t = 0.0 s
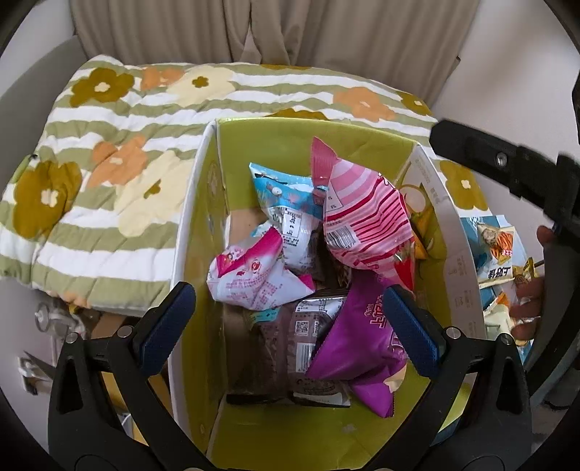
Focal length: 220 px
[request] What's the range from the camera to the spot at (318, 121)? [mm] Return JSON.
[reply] {"value_mm": 219}
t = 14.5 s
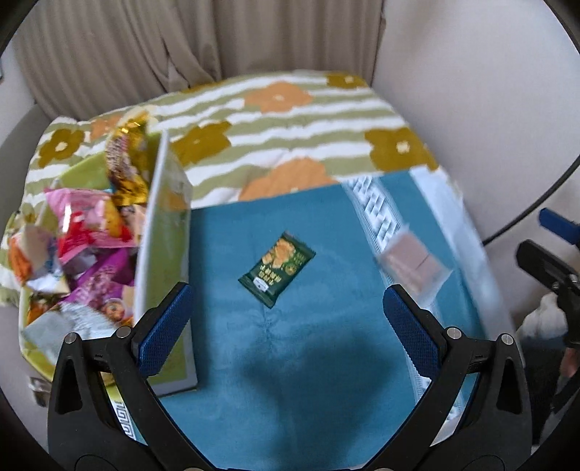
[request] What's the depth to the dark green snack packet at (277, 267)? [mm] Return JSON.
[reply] {"value_mm": 266}
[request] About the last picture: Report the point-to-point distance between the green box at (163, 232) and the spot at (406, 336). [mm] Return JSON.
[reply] {"value_mm": 216}
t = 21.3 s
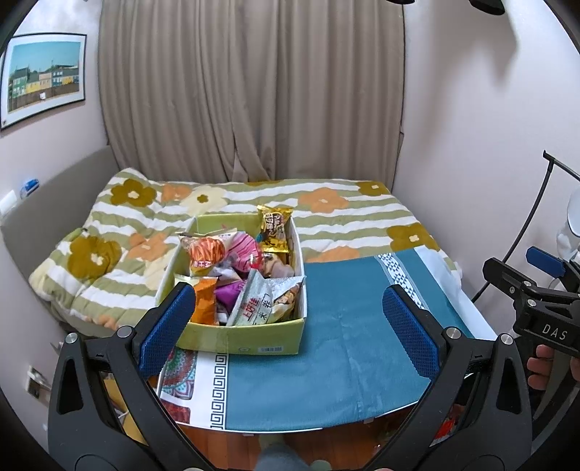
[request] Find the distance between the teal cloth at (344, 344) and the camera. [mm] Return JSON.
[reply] {"value_mm": 380}
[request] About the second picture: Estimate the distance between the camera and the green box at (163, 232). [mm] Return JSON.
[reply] {"value_mm": 198}
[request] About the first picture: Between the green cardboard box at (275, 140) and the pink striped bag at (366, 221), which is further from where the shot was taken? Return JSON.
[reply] {"value": "green cardboard box"}
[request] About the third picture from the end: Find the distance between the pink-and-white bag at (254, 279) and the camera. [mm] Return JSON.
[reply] {"value_mm": 155}
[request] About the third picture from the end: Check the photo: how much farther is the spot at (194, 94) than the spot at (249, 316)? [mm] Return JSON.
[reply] {"value_mm": 496}
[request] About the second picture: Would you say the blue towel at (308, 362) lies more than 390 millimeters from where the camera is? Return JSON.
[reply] {"value": false}
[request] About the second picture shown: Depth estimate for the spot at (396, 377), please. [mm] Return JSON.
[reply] {"value_mm": 197}
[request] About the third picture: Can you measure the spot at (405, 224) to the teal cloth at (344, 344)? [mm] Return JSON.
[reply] {"value_mm": 846}
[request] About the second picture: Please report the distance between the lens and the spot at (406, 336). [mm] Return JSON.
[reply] {"value_mm": 77}
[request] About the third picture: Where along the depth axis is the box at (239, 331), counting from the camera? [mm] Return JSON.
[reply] {"value_mm": 298}
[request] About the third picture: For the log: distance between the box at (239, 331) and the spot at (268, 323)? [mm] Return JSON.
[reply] {"value_mm": 46}
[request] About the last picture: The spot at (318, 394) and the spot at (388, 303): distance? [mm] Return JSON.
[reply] {"value_mm": 314}
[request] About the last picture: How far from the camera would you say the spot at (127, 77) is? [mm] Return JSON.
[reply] {"value_mm": 957}
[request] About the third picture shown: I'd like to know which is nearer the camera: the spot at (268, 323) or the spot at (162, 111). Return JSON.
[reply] {"value": "spot at (268, 323)"}
